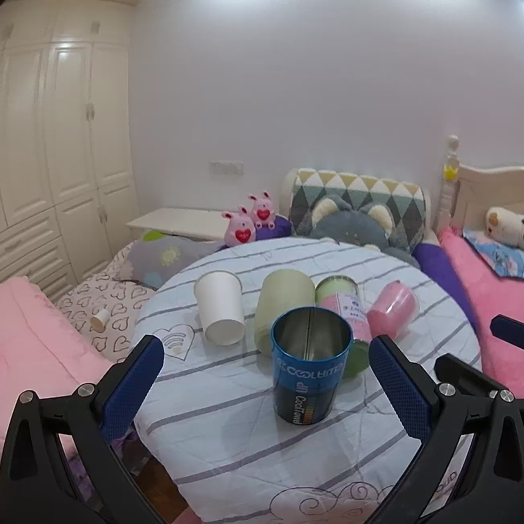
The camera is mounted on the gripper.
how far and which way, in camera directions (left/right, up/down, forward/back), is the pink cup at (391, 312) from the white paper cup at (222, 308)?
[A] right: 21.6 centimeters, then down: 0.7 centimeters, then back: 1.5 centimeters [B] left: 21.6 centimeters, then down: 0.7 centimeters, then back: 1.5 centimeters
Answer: A
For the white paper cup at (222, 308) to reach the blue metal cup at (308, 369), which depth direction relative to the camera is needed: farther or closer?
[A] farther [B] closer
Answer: B
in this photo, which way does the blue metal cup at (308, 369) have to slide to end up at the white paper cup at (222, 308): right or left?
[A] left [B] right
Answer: A
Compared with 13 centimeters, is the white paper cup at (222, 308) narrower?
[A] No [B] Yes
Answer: B
